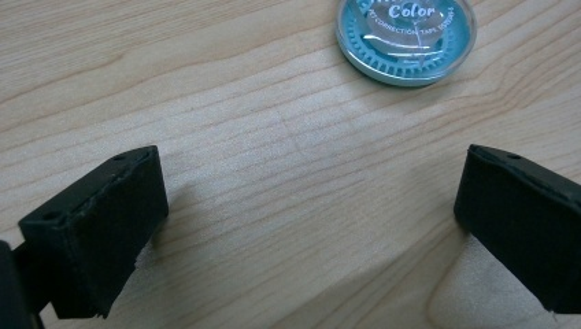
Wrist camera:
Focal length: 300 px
Of point column 496, row 151 and point column 130, row 108, which one is farther from the camera? -> Point column 130, row 108
How far does point column 122, row 150 lie from the point of view of this shot? -> About 10.2 cm
Report the depth value at point column 550, row 59. -> About 12.0 cm
What distance is point column 203, row 232 from the camera at? -> About 9.2 cm
Between point column 454, row 280 and point column 496, row 151, how far is it? -> About 4.0 cm
